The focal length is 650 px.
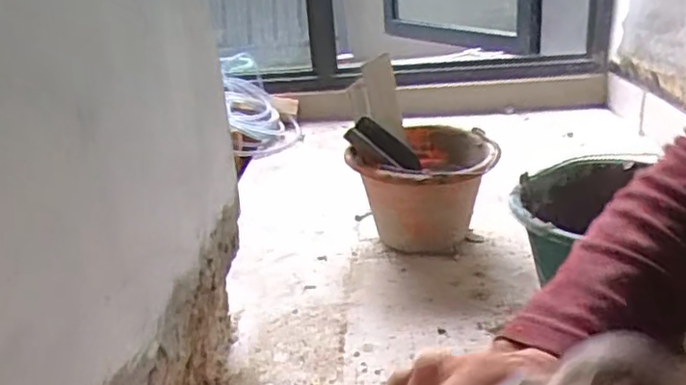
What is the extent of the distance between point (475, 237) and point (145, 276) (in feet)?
2.159

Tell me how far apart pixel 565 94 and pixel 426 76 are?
0.398 metres

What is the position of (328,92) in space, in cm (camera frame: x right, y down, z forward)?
(-3.7, -24.8, 161.9)

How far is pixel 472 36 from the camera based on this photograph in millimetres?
1807

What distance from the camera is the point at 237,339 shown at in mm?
857

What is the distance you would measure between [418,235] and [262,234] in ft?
1.362

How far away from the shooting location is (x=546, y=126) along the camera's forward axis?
159.3 cm

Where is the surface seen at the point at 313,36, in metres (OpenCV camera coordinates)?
(-0.079, -0.422, 1.754)

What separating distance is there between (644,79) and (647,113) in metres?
0.102

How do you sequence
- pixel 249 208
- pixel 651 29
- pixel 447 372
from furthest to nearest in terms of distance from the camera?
1. pixel 651 29
2. pixel 249 208
3. pixel 447 372

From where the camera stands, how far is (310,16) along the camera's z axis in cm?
165.7

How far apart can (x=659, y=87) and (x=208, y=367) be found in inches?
47.22

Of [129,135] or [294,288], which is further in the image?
[294,288]

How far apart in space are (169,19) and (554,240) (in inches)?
17.78

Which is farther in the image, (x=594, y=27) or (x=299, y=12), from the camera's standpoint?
(x=594, y=27)

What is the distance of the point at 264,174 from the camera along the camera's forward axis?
1.429 m

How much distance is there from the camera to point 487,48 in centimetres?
179.4

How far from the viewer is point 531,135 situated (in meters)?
1.556

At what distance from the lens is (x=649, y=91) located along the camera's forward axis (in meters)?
1.517

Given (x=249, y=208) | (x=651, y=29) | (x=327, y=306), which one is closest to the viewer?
(x=327, y=306)

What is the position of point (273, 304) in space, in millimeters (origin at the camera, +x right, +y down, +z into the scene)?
(-98, 157, 912)

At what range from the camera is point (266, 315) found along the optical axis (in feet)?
2.945
